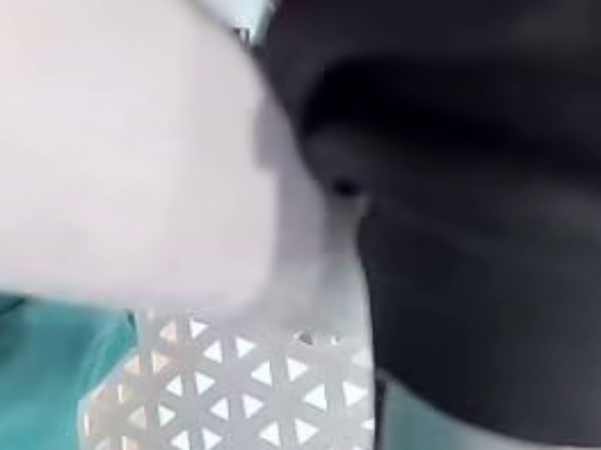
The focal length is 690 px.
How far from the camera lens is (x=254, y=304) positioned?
82mm

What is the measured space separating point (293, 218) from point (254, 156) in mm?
10

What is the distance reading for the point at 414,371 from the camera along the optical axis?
0.075 meters

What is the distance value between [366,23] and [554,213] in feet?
0.071

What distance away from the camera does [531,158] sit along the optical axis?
2.28 inches

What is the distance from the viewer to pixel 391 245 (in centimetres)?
7.0

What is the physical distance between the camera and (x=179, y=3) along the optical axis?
0.063m

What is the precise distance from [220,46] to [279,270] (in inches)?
1.06

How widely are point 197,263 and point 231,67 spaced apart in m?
0.020

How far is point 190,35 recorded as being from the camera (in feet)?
0.205

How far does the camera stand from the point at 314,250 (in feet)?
0.272

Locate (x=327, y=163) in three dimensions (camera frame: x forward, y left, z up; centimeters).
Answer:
(7.1, -0.3, 0.6)

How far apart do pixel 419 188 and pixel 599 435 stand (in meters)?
0.031

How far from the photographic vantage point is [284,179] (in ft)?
0.246

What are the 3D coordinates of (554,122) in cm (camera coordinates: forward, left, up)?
(5.7, -1.9, 0.8)

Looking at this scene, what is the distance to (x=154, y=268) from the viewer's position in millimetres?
68

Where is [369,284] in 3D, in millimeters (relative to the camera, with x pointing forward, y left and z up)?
(77, -7, -7)
